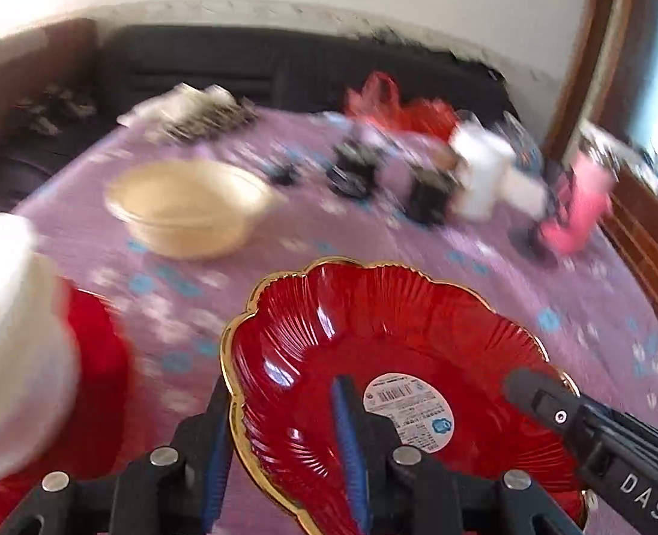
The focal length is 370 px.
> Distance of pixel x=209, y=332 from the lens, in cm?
About 25.9 cm.
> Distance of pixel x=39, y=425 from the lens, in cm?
About 12.7 cm.
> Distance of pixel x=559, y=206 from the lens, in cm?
About 41.9 cm.
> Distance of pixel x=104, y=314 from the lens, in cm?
About 19.4 cm.
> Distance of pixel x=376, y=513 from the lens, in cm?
About 6.2 cm.
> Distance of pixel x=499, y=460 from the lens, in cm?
About 13.4 cm.
